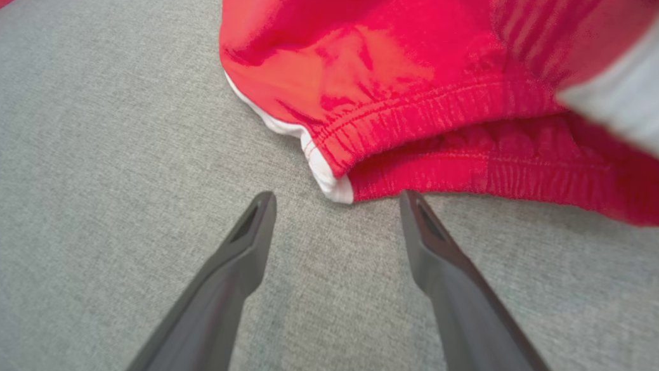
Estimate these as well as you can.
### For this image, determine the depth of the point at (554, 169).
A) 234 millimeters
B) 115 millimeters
B

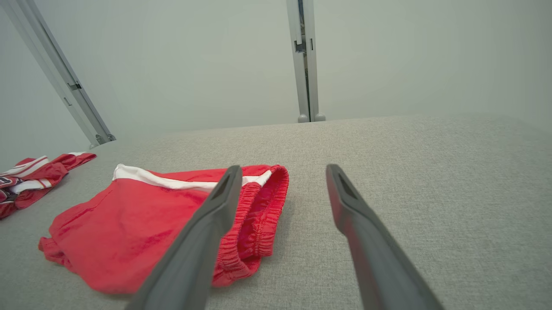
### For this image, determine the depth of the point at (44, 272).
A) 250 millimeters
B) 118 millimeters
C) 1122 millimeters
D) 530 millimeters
A

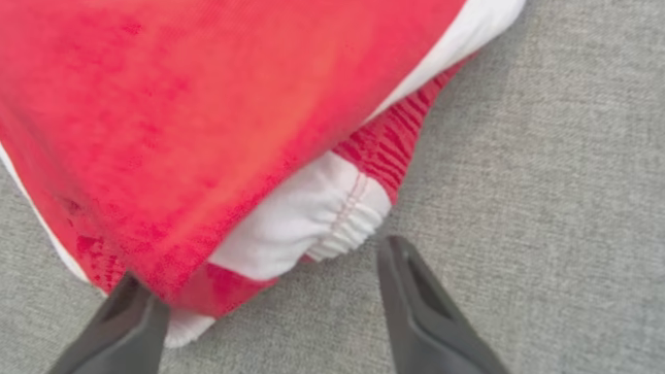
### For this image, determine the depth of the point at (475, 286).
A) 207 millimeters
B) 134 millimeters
B

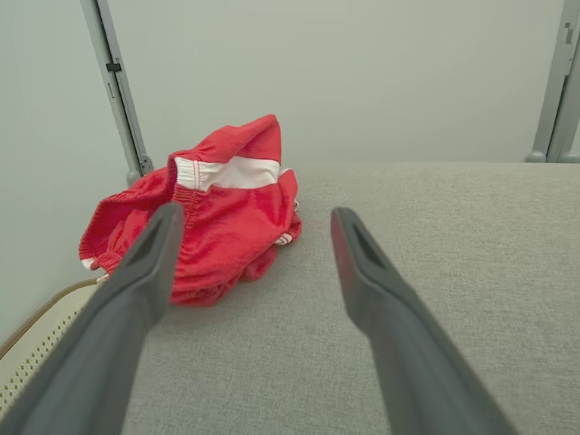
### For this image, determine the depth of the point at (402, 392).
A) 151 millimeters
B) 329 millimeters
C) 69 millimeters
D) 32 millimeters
C

